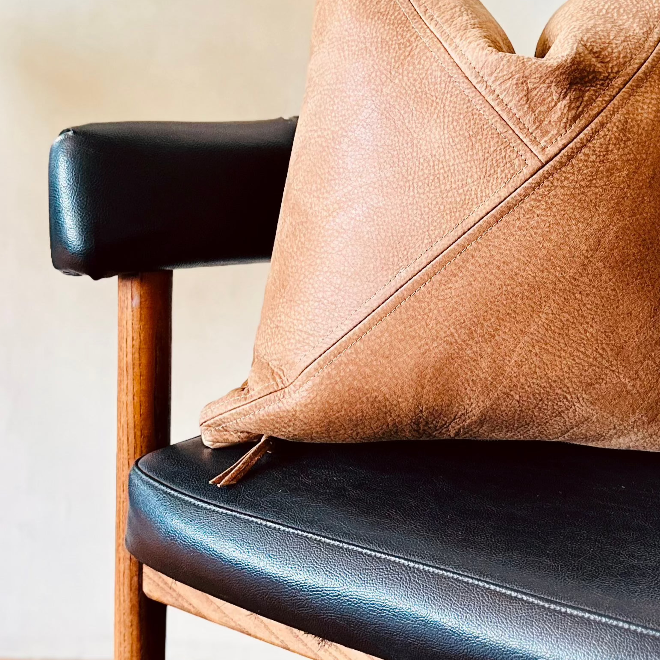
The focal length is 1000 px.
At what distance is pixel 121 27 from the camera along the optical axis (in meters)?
1.20

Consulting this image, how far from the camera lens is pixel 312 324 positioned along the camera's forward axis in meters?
0.75

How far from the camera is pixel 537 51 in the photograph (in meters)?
0.81

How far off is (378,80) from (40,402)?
2.46 ft

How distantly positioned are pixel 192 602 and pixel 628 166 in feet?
1.48

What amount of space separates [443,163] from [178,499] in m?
0.30

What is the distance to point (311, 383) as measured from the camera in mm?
738

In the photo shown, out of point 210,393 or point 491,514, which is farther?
point 210,393

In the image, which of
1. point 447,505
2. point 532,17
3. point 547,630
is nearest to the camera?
point 547,630

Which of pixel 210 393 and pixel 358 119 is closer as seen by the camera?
pixel 358 119

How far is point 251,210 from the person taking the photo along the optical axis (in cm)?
86

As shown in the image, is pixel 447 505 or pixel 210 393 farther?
pixel 210 393

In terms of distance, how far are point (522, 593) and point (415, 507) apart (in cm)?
11

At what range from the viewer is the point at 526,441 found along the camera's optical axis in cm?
81

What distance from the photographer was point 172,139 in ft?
2.66

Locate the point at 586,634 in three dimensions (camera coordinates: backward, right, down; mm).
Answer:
(-569, 147, 174)

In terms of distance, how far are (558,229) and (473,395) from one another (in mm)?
135

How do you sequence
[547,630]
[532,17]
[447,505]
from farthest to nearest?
[532,17] → [447,505] → [547,630]

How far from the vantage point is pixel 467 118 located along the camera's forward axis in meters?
0.71

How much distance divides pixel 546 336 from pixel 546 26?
11.3 inches

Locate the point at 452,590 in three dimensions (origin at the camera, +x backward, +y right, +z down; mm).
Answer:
(-609, 75, 159)

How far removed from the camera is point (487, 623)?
0.60m

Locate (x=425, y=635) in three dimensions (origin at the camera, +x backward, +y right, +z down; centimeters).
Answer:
(-62, 6, 19)
